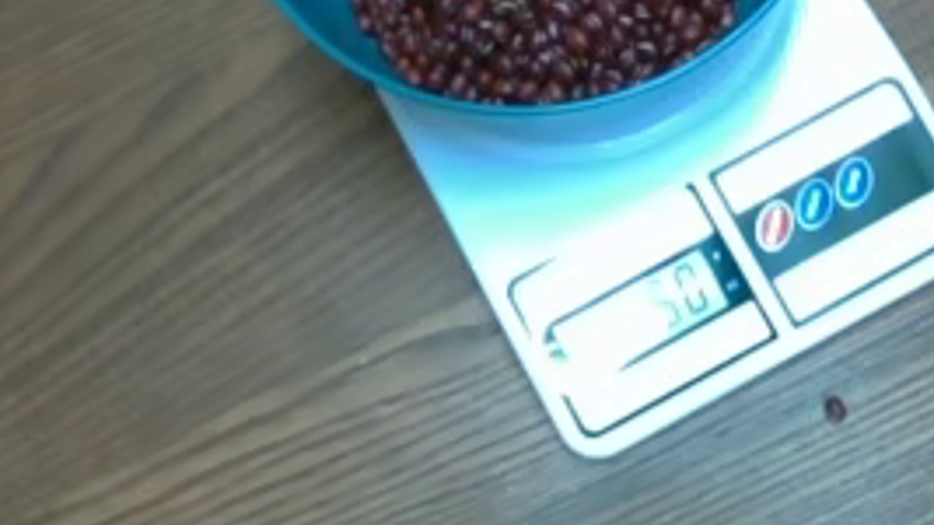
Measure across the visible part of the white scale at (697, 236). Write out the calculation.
Real span ≈ 15.2 cm
Edges: (484, 285), (905, 65)
Span in the image = √((905 - 484)² + (285 - 65)²) = 475 px
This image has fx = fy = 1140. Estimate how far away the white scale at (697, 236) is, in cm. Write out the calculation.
Distance from the camera = focal length · real span / span in the image = 1140 · 15.2 / 475 = 36.5 cm
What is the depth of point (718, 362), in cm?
35.5
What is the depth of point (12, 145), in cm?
40.6
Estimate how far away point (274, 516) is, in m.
0.37
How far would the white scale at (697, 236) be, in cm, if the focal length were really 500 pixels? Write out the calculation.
Distance from the camera = focal length · real span / span in the image = 500 · 15.2 / 475 = 16.0 cm
